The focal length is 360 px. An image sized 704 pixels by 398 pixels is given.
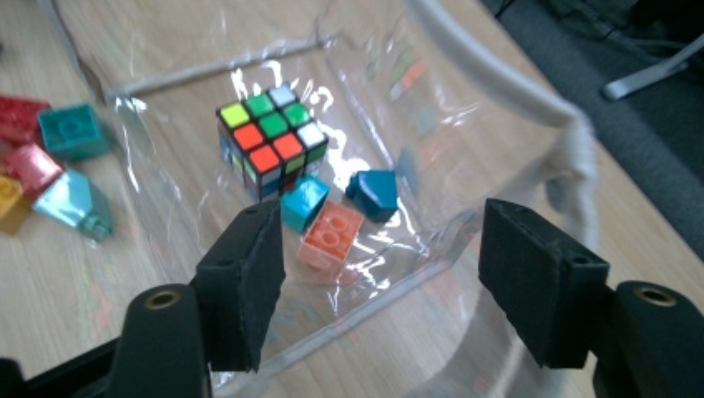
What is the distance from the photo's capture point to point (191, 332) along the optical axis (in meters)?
0.06

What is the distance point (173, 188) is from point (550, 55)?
1608 mm

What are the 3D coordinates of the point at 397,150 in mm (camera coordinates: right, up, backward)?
(41, 44, -323)

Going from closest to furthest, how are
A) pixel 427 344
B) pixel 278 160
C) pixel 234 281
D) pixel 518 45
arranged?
1. pixel 234 281
2. pixel 278 160
3. pixel 427 344
4. pixel 518 45

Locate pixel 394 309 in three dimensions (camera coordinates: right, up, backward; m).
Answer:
(0.032, -0.082, -0.268)

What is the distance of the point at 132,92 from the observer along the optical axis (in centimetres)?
28.6

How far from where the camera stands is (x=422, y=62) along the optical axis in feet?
1.22

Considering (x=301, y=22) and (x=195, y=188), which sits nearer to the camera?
(x=195, y=188)

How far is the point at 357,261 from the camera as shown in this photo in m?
0.28

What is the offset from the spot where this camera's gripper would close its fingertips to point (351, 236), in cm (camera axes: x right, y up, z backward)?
(-0.9, -2.0, -14.5)

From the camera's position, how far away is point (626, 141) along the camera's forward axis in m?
1.34

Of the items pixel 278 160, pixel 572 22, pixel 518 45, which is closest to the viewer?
pixel 278 160

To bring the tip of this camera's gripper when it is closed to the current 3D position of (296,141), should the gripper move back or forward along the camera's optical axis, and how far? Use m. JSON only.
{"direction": "forward", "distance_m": 0.127}

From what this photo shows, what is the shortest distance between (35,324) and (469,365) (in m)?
0.29

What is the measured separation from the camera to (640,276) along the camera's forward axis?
0.33 m

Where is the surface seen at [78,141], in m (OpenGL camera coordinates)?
(-0.185, 0.039, -0.244)

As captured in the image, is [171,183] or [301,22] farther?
[301,22]

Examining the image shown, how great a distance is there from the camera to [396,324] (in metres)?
0.26

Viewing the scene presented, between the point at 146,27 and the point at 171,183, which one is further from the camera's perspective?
the point at 146,27

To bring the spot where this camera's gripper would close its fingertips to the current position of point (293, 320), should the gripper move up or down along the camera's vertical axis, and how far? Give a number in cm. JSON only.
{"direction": "down", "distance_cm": 7.8}

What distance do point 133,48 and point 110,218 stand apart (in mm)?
156

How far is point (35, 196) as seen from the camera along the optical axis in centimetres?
22.6

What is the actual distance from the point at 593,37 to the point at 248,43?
175.4 centimetres

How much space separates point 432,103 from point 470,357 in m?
0.23

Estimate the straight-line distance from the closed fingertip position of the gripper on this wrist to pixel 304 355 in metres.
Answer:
0.17

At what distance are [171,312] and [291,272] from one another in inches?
8.08

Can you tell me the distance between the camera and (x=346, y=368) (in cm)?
24.6
